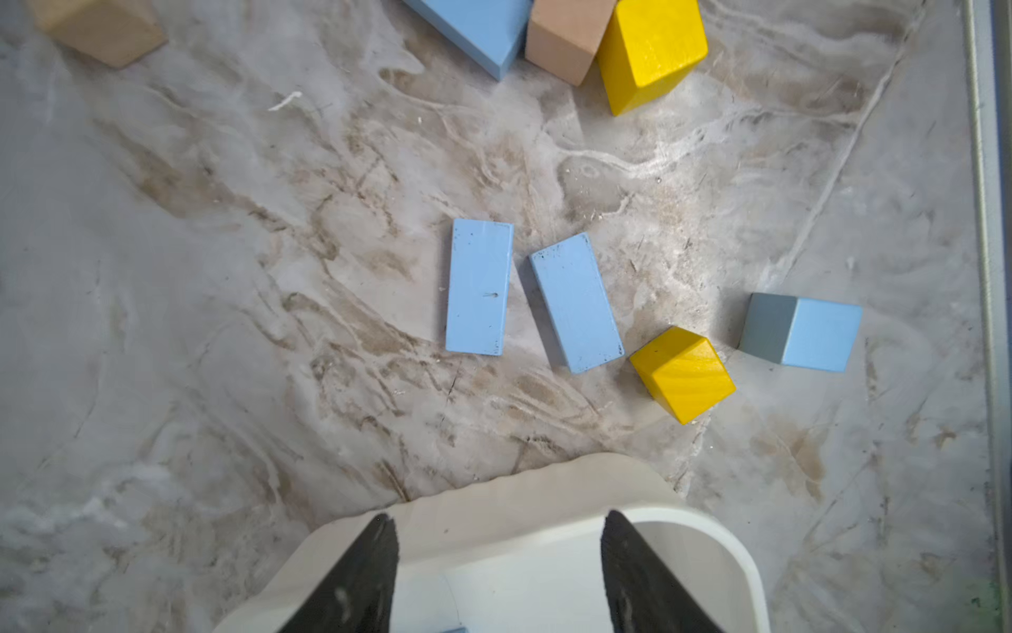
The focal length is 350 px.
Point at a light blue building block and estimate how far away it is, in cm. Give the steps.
Position in the image: (799, 333)
Edge pixels: (794, 365), (805, 298)
Apparent span = sqrt((805 - 794)**2 + (365 - 298)**2) = 68 px
Actual span ~ 2.9 cm
Depth = focal length * actual span / apparent span = 350 * 2.9 / 68 = 14.9 cm
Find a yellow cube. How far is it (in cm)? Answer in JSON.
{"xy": [680, 367], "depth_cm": 16.3}
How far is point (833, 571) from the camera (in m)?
0.217
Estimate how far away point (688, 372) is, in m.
0.164
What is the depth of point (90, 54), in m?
0.155
